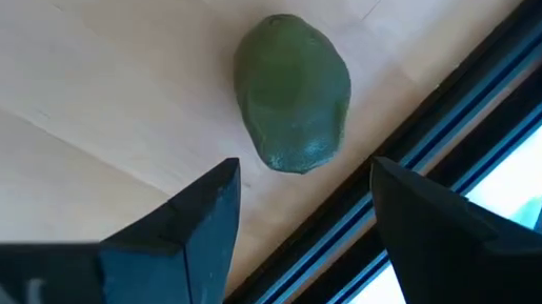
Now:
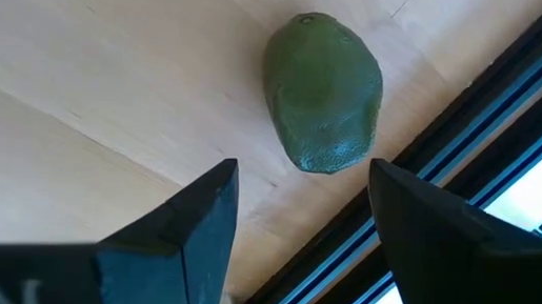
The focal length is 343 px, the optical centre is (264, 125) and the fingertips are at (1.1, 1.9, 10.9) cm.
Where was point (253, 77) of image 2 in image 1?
[224, 79]
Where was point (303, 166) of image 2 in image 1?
[275, 166]
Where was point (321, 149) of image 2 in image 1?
[291, 149]
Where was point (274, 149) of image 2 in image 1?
[246, 150]
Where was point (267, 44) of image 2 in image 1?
[238, 46]
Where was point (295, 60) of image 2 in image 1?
[265, 61]
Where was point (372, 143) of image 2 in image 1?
[341, 143]
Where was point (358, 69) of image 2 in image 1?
[326, 71]
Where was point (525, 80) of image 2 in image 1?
[489, 81]
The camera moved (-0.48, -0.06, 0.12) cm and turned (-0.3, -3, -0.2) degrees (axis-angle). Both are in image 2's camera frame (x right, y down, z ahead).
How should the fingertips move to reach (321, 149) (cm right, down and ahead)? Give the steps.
Match in image 1: (291, 149)
Lens distortion: small
Without the rotation = (291, 149) rotated by (0.3, 3, 0.2) degrees = (309, 147)
Parallax in x = 309 - 321 = -12 px
Pixels from centre = 309 - 264 = 45 px
Depth = (focal length * move right - pixels from centre * move ahead) / parallax = (343 * (-0.48) - 45 * 0.12) / (-12) = (-164.64 - 5.4) / (-12) = -170.04 / (-12) = 14.2 cm
Right of the camera = (x - centre x) * depth / focal length = (321 - 264) * 14.2 / 343 = 2.4 cm
Down from the camera = (y - centre y) * depth / focal length = (149 - 125) * 14.2 / 343 = 1.0 cm
From the fingertips = (right, down, depth) - fingertips = (2.4, 1.0, 14.2) - (1.1, 1.9, 10.9) = (1.3, -0.9, 3.3) cm
Would closing now pinch that exact spot? no
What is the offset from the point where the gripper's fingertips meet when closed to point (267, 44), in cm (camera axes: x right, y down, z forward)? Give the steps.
Match in image 1: (238, 46)
Lens distortion: small
Without the rotation = (238, 46) rotated by (0.3, 3, 0.2) degrees = (256, 44)
Parallax in x = 256 - 267 = -11 px
Pixels from centre = 256 - 264 = -8 px
Depth = (focal length * move right - pixels from centre * move ahead) / parallax = (343 * (-0.48) - (-8) * 0.12) / (-11) = (-164.64 - (-0.96)) / (-11) = -163.68 / (-11) = 14.9 cm
Right of the camera = (x - centre x) * depth / focal length = (267 - 264) * 14.9 / 343 = 0.1 cm
Down from the camera = (y - centre y) * depth / focal length = (44 - 125) * 14.9 / 343 = -3.5 cm
From the fingertips = (right, down, depth) - fingertips = (0.1, -3.5, 14.9) - (1.1, 1.9, 10.9) = (-1.0, -5.4, 4.0) cm
Would closing now pinch that exact spot? no
